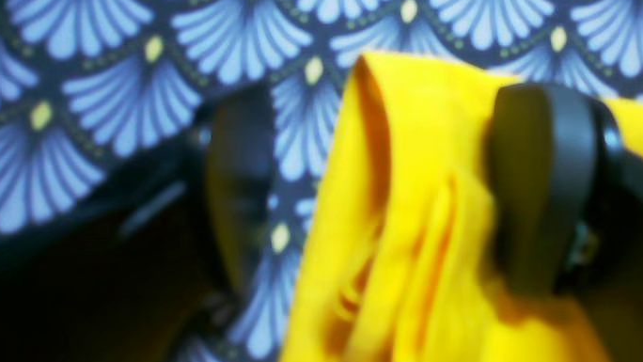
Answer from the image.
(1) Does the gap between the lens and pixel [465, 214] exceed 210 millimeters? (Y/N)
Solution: N
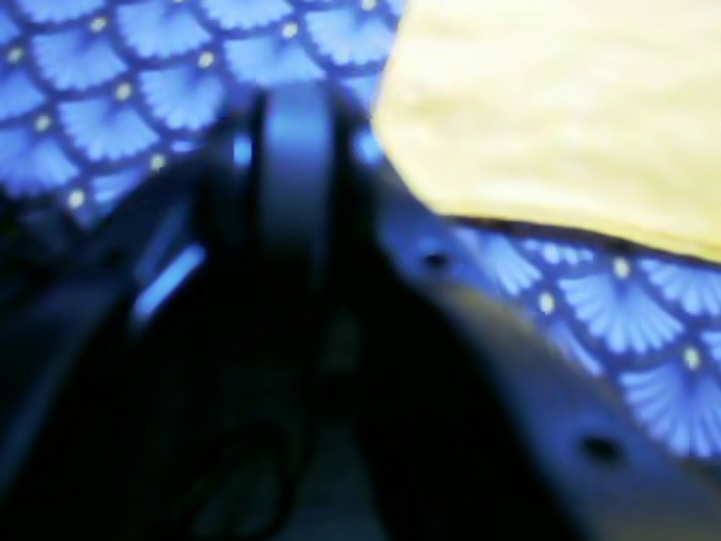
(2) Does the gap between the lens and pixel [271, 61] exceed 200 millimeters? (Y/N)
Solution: Y
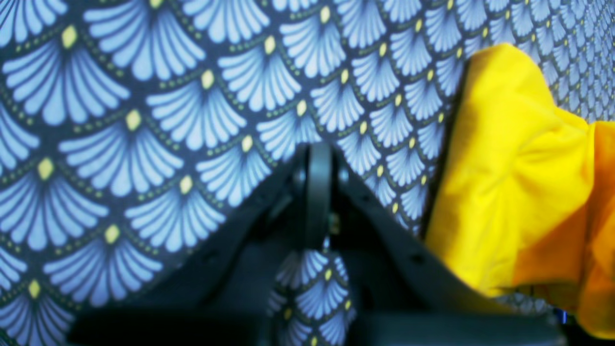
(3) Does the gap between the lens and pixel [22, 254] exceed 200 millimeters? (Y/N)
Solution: N
